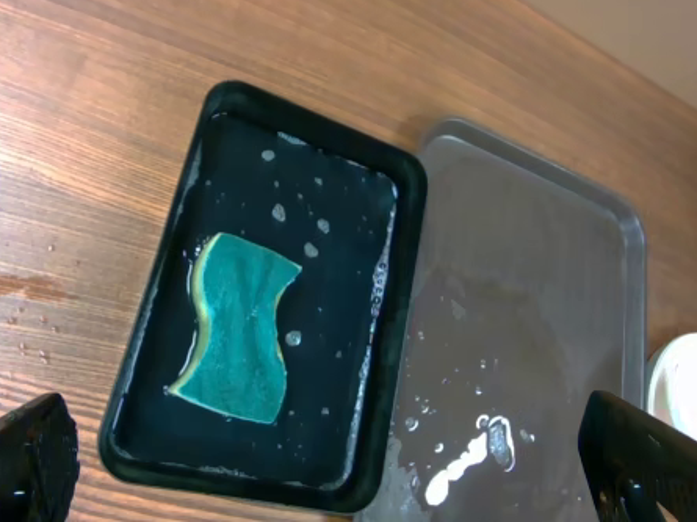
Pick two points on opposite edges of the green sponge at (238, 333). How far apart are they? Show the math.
Physical span ≈ 11.2 cm
Endpoints: (223, 413), (255, 244)
Span in the image = √((255 − 223)² + (413 − 244)²) = 172 px
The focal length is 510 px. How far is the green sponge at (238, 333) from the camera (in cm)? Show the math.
Depth = focal length × physical span ÷ span in the image = 510 × 11.2 ÷ 172 = 33.2 cm
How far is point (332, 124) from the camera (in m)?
0.415
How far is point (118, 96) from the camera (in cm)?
36.6
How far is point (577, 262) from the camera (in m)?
0.516
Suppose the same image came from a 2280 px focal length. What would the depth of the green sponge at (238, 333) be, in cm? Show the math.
Depth = focal length × physical span ÷ span in the image = 2280 × 11.2 ÷ 172 = 148.5 cm
